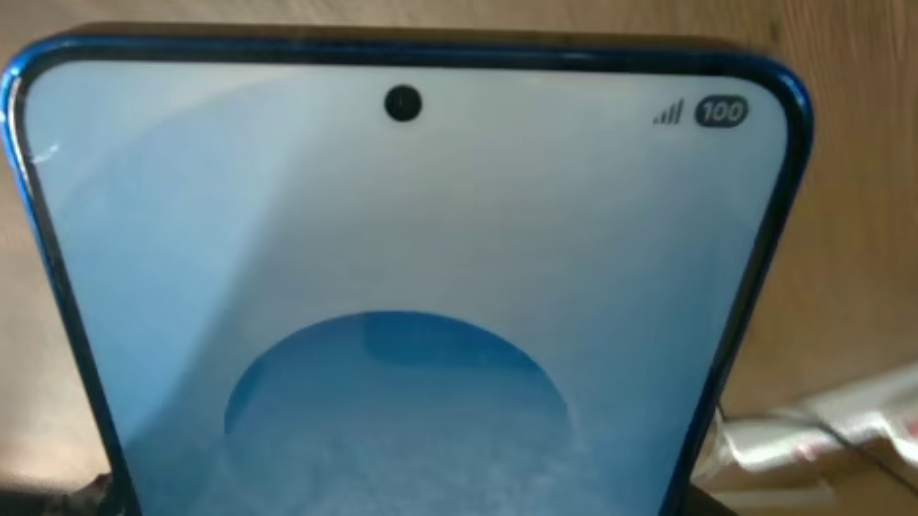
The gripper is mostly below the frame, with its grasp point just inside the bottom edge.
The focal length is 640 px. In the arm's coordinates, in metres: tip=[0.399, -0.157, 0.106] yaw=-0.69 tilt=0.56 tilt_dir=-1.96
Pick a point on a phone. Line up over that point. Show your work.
Phone: at (404, 238)
Spot straight below the gripper: (406, 510)
Error right in the image: about 0.004 m
Error up in the image: about 0.044 m
Image right, in the arm's axes = (cos(yaw), sin(yaw)) = (cos(-0.69), sin(-0.69)) = (0.771, -0.637)
Image up, in the arm's axes = (-sin(yaw), cos(yaw)) = (0.637, 0.771)
Move = error right * image right + error up * image up = 0.004 * (0.771, -0.637) + 0.044 * (0.637, 0.771) = (0.031, 0.031) m
Goal = tip + move = (0.399, -0.157) + (0.031, 0.031) = (0.430, -0.126) m
Distance to move = sqrt(0.031^2 + 0.031^2) = 0.044 m
Lined up before the move (within 0.02 m)? 0.044 >= 0.02, so no
